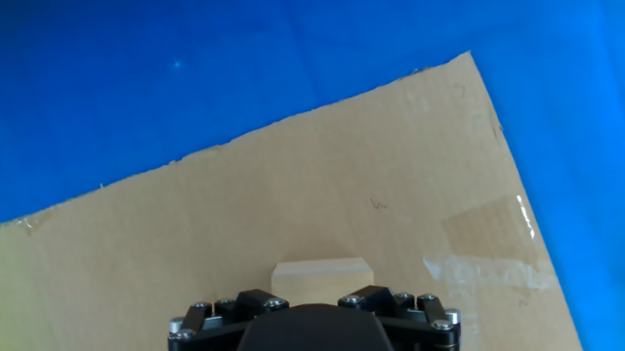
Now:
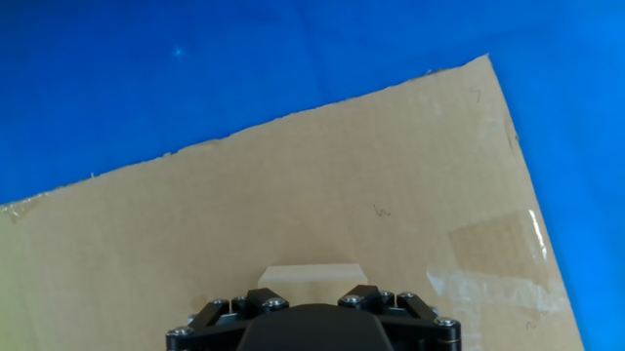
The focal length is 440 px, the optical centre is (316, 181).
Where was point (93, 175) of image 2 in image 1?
[102, 185]
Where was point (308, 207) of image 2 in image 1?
[308, 204]
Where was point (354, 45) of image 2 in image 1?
[344, 48]
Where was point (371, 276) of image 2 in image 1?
[375, 268]
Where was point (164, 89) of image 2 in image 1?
[165, 100]
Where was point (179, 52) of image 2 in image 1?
[177, 64]
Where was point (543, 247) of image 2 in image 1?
[531, 229]
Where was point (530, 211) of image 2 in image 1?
[518, 196]
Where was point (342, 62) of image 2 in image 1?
[333, 66]
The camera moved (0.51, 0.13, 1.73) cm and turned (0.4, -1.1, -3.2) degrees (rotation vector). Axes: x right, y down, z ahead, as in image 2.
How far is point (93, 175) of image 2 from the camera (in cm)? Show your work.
Match in image 1: (102, 185)
Lens distortion: small
With the camera's turn undone = (102, 185) rotated by (-0.4, 1.1, 3.2) degrees = (112, 176)
Disparity in x = 112 - 93 = 19 px
Pixels from centre = 112 - 316 = -204 px
Depth = (focal length * move right - pixels from centre * move ahead) / disparity = (440 * 0.51 - (-204) * 1.73) / 19 = (224.4 - (-352.92)) / 19 = 577.32 / 19 = 30.4 cm
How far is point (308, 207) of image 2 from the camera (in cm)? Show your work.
Match in image 1: (308, 204)
Lens distortion: small
With the camera's turn undone = (308, 204) rotated by (-0.4, 1.1, 3.2) degrees = (315, 207)
Disparity in x = 315 - 308 = 7 px, too small to triangulate
Estimated depth ≈ 30.3 cm
